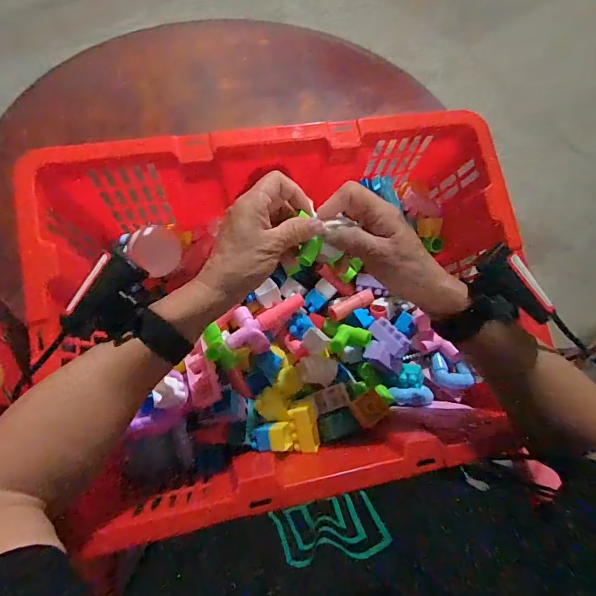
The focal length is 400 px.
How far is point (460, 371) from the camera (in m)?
0.474
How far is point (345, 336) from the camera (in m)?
0.458
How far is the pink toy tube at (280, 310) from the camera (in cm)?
45.6
